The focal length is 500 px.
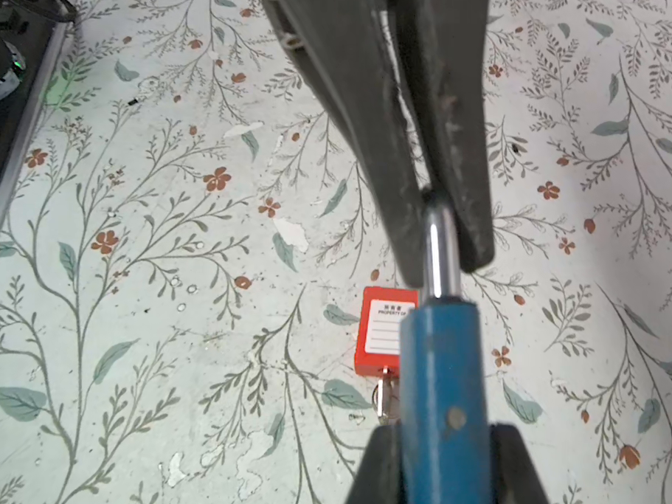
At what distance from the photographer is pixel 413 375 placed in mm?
81

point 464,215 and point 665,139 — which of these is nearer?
point 464,215

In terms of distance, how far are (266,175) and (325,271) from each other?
8.8 cm

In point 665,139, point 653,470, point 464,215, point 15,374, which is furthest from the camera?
point 665,139

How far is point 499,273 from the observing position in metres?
0.334

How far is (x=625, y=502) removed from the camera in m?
0.268

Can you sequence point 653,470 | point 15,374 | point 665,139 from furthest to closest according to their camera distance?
1. point 665,139
2. point 15,374
3. point 653,470

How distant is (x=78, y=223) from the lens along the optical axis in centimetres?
38.3

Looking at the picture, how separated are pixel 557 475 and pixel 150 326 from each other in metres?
0.253

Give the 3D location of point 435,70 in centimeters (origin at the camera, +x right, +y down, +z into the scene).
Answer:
(1.8, -3.1, 8.5)

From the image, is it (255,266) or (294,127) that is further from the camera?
(294,127)

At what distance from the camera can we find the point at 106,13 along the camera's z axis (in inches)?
19.01

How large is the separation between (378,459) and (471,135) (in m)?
0.053

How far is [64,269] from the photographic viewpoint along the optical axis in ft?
1.207

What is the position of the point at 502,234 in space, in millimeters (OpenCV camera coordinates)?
(121, -12, 346)

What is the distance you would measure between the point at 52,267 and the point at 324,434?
0.203 m

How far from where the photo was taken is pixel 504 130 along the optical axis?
38.9cm

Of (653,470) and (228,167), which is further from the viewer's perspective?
(228,167)

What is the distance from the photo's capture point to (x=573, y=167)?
14.38 inches

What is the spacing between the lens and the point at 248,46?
1.482ft

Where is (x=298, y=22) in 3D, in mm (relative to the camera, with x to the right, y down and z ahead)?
(-6, -37, 84)

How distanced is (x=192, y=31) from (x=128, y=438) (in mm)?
316

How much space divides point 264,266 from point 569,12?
1.240 ft
